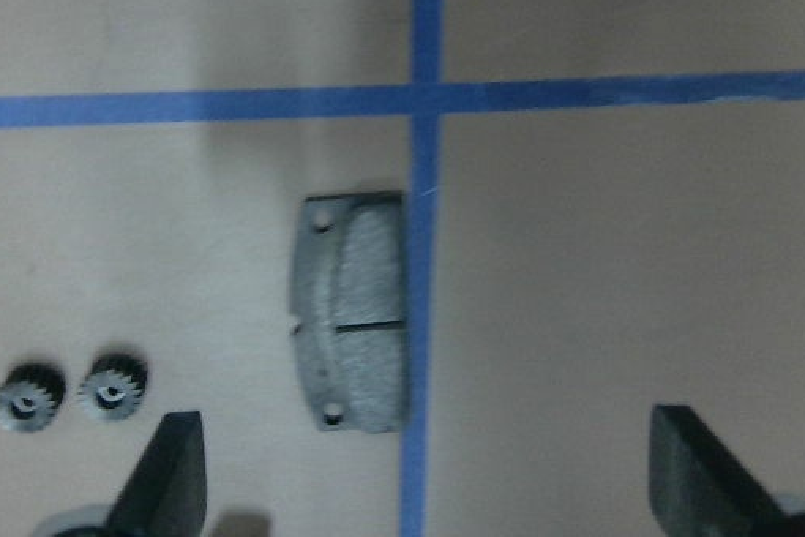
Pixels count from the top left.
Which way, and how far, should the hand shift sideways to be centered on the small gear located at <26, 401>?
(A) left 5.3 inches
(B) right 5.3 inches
A
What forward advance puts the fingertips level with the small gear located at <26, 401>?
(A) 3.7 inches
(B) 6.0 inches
A
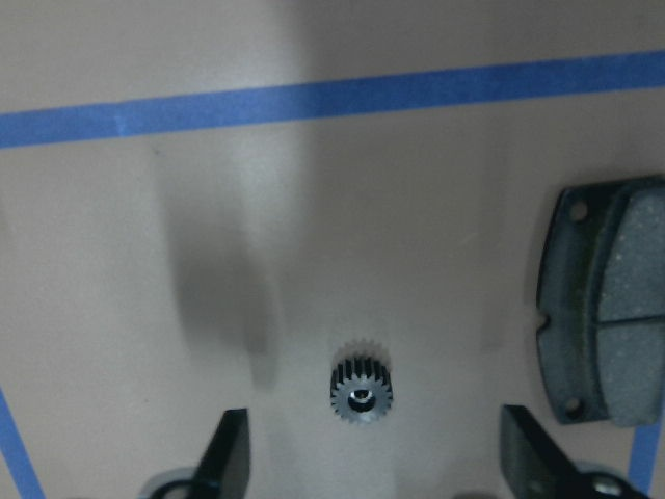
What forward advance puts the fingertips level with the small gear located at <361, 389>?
0.2 inches
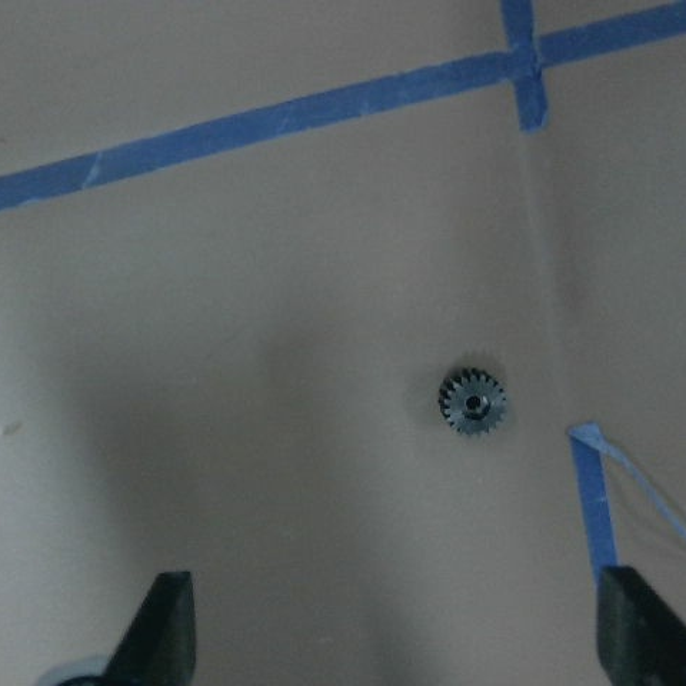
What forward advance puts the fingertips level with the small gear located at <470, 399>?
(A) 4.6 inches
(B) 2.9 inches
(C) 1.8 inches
B
